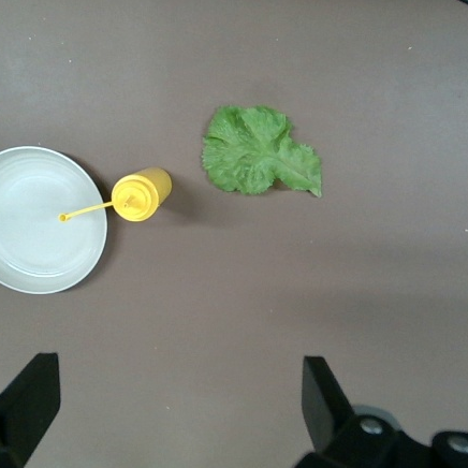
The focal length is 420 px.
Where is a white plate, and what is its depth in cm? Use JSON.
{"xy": [14, 196], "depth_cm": 55.8}
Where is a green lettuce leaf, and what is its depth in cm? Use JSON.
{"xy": [250, 150], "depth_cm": 53.2}
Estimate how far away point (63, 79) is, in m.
0.538
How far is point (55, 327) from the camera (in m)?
0.596
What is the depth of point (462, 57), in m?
0.516
